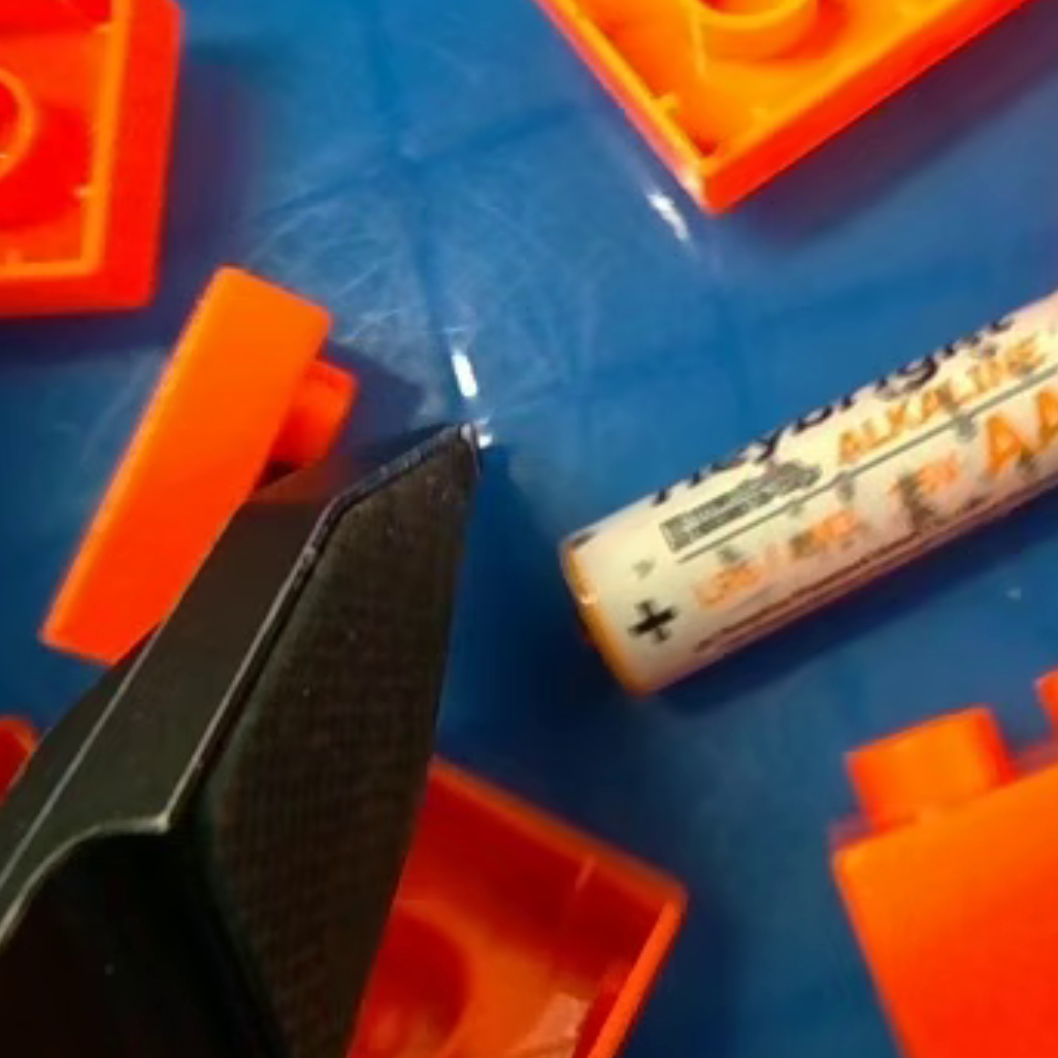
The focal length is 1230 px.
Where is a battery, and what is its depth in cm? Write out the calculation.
Pixel: (988, 419)
Edges: (825, 407), (904, 561)
Apparent size = sqrt((904 - 825)^2 + (561 - 407)^2) = 173 px
Physical size ≈ 1.4 cm
Depth = focal length * physical size / apparent size = 1230 * 1.4 / 173 = 10.0 cm
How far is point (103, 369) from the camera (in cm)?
11.4
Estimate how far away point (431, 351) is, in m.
0.114
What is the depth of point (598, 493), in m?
0.110
